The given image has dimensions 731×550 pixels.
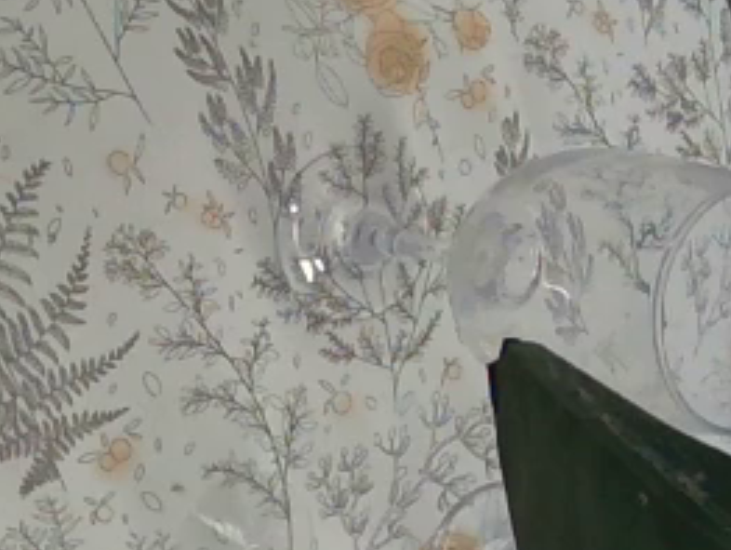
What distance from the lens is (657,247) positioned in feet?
0.881

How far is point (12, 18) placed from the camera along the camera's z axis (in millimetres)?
364

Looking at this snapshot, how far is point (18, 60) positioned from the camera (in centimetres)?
36.7

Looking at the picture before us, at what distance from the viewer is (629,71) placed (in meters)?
0.506

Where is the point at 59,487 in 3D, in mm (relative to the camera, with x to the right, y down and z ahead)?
(-111, 77, 393)

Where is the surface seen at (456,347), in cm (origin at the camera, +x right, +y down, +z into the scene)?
(3.7, 3.0, 47.5)

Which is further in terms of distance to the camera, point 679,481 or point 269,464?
point 269,464

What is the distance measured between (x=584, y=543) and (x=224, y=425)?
0.320 m

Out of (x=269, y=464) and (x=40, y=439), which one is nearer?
(x=40, y=439)

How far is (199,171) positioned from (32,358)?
0.302 ft

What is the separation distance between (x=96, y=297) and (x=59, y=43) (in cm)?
9.2

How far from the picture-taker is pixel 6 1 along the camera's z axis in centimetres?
36.2

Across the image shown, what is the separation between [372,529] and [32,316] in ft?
0.564

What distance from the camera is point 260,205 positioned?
421 mm

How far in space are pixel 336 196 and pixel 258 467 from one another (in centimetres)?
11.1

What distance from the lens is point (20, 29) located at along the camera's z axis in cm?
36.6

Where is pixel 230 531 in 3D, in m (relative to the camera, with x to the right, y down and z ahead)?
(-0.054, 0.100, 0.431)

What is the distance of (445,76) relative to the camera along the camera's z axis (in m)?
0.457

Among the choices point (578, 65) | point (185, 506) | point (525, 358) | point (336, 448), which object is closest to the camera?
point (525, 358)

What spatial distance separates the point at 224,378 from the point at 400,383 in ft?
0.263

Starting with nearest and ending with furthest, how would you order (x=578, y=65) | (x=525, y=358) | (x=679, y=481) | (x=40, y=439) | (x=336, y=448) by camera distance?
(x=679, y=481) → (x=525, y=358) → (x=40, y=439) → (x=336, y=448) → (x=578, y=65)

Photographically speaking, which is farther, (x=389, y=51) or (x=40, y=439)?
(x=389, y=51)

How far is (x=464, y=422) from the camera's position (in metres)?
0.482
